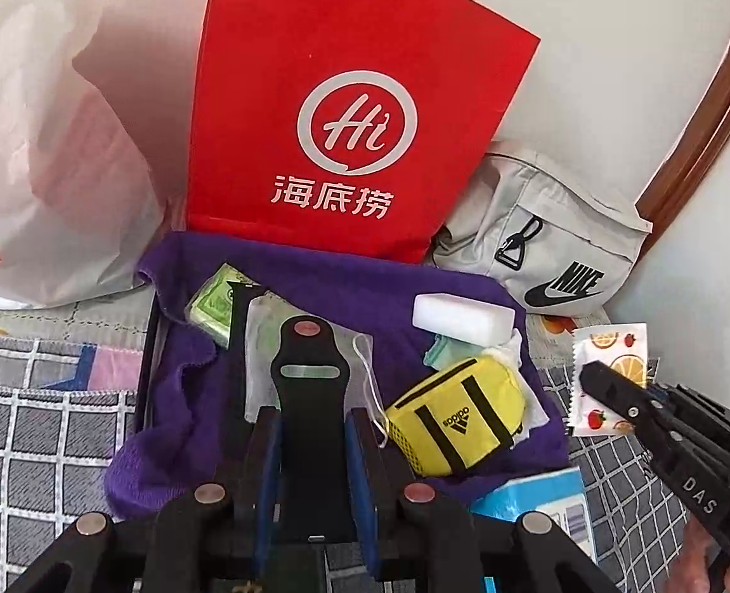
When point (290, 470) and point (365, 328) are compared by camera distance, the farther is point (365, 328).
Seen from the camera, point (455, 125) lies at a depth of 10.7 in.
The camera sees point (297, 368) at a depth of 5.3 in.
In camera coordinates, point (175, 463) has a depth of 8.0 in.
From where the picture was taken, point (303, 62) is about 8.3 in away.
By my estimate, point (457, 88) is 9.7 in from the camera.
Point (303, 62) and point (457, 88) are 4.3 in apart.
